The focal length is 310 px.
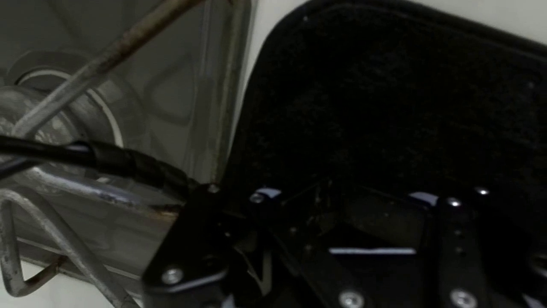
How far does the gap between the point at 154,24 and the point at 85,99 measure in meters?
0.098

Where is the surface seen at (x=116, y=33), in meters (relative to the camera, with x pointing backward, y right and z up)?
(-0.167, -0.085, 0.065)

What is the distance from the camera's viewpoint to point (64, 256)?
235 millimetres

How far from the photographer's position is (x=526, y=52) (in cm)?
11.4

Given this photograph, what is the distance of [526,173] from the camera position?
0.426 ft

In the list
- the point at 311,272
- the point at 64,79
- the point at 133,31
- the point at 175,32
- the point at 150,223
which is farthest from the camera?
the point at 150,223

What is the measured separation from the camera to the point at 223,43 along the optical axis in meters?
0.148

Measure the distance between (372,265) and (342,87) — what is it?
0.072 meters

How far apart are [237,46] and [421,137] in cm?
8.9

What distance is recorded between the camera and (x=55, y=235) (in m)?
0.164

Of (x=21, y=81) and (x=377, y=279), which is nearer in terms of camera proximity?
(x=377, y=279)

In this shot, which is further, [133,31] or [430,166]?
[430,166]

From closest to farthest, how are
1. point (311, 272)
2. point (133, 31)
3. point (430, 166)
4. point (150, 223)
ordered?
point (311, 272) < point (133, 31) < point (430, 166) < point (150, 223)

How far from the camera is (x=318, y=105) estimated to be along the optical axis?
0.136 meters

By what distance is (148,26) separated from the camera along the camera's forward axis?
0.111 m

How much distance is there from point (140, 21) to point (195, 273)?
8.8cm

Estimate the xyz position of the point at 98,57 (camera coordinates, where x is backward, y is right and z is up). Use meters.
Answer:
(-0.120, -0.068, 0.037)

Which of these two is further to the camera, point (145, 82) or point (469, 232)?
point (145, 82)

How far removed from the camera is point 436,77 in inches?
4.82

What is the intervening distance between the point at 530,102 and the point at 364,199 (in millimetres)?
72

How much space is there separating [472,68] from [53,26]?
209 mm

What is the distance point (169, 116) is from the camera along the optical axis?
0.182m

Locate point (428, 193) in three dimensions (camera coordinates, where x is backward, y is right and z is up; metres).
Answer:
(-0.141, 0.069, -0.017)
